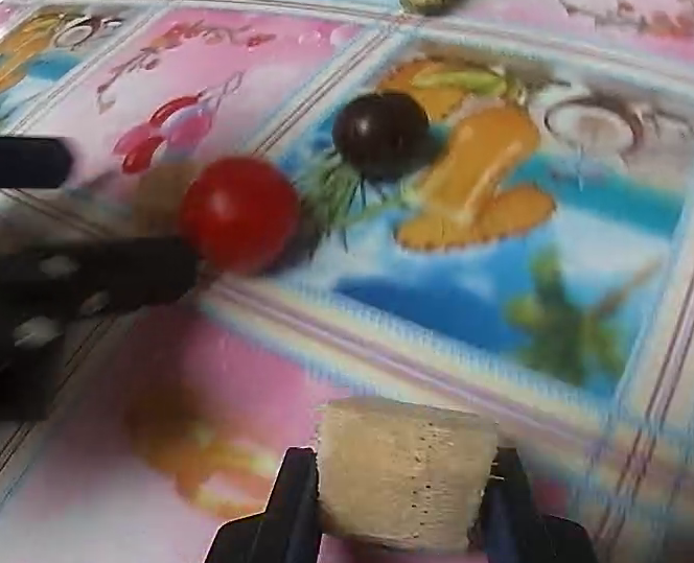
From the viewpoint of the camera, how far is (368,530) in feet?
0.347

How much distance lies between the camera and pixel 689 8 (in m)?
0.232

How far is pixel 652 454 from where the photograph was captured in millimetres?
125

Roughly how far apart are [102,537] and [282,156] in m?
0.131

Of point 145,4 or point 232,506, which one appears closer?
point 232,506

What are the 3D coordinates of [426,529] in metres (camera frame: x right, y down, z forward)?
(0.013, 0.042, 0.102)

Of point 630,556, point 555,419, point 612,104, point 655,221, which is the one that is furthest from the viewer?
point 612,104

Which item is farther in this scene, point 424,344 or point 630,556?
point 424,344

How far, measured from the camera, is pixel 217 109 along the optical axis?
0.238 meters

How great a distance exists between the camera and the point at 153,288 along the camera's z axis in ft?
0.512

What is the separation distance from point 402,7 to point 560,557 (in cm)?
24.5

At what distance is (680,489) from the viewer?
0.389 feet

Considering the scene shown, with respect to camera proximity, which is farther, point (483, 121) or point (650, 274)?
point (483, 121)

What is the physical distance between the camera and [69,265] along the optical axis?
0.133 metres

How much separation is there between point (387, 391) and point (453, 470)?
50mm

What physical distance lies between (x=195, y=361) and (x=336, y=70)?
132 mm

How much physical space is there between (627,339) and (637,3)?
0.175 meters

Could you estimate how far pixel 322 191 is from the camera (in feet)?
0.643

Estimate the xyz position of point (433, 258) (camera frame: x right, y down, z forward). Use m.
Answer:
(0.023, -0.006, 0.171)

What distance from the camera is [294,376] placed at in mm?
157

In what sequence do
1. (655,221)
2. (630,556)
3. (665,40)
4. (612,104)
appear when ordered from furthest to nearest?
(665,40) → (612,104) → (655,221) → (630,556)

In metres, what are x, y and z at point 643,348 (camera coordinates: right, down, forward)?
(0.071, 0.016, 0.142)

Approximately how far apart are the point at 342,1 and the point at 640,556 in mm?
257
